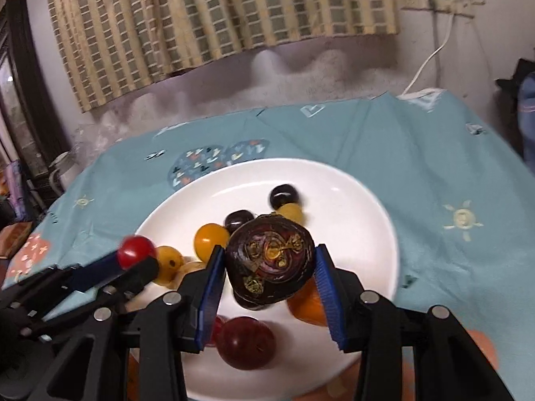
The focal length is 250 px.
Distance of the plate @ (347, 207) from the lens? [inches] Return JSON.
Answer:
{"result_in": 8.9}
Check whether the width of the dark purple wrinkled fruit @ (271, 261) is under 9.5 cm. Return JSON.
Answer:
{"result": true}
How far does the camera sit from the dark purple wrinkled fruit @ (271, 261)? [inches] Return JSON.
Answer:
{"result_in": 4.2}
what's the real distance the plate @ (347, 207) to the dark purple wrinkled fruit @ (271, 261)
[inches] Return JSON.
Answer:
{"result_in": 5.5}
